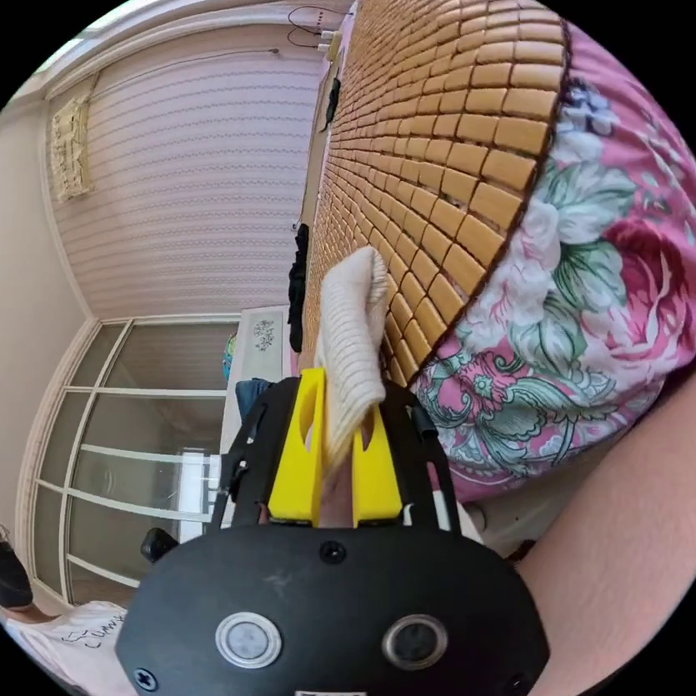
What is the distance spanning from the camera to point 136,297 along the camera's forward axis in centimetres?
161.3

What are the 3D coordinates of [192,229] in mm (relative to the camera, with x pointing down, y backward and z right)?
(-958, -1470, -1200)

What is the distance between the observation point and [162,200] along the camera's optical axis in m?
1.221

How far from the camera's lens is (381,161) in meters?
0.237

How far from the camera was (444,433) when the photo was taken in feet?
0.509

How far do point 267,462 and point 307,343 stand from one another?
35.59 inches

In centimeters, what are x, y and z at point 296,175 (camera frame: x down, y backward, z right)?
(-128.8, -146.0, -36.2)

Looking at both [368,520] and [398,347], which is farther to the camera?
[398,347]

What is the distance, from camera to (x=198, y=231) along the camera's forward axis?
4.922ft

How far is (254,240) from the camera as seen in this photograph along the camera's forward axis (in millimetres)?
1714

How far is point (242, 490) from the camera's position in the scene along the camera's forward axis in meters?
0.057

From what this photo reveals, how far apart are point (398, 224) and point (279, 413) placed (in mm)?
212

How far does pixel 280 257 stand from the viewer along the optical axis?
187.1 centimetres

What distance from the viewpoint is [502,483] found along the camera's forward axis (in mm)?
129

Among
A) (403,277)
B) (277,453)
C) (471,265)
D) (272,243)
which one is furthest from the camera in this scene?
(272,243)

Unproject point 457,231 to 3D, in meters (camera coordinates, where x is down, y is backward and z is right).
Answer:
(-0.078, -0.137, 0.073)

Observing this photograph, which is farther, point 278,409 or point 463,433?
point 463,433

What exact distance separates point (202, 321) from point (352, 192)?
214.7 centimetres

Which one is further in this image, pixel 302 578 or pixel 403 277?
pixel 403 277

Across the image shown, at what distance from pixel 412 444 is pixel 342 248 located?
0.426 metres

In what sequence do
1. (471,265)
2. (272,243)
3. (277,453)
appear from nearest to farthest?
(277,453), (471,265), (272,243)

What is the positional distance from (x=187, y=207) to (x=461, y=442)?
6.861 feet

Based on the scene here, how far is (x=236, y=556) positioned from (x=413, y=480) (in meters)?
0.053
